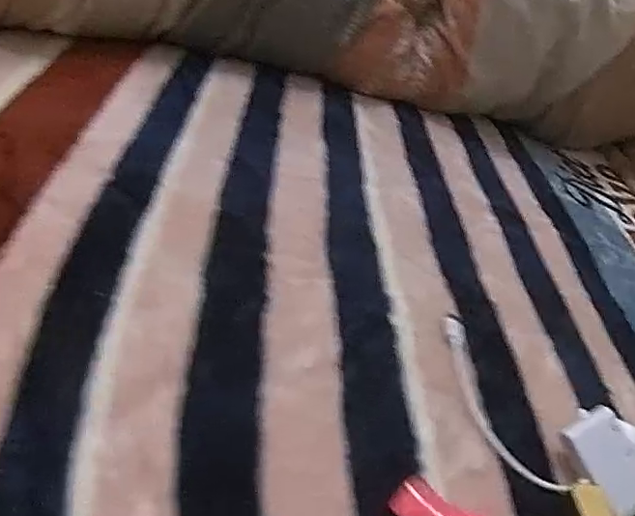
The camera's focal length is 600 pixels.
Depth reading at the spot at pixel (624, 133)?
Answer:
Roughly 25.2 in.
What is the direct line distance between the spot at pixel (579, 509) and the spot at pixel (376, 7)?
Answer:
Roughly 17.8 in.
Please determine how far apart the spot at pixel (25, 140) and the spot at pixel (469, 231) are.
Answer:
Roughly 12.4 in.
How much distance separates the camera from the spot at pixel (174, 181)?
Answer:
Roughly 13.9 in.
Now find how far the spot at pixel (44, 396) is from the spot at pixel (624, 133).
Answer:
Roughly 26.3 in.
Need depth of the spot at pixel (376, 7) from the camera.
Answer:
Roughly 20.1 in.
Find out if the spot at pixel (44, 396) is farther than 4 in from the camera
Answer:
Yes.
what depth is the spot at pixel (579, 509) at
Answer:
Roughly 8.5 in.
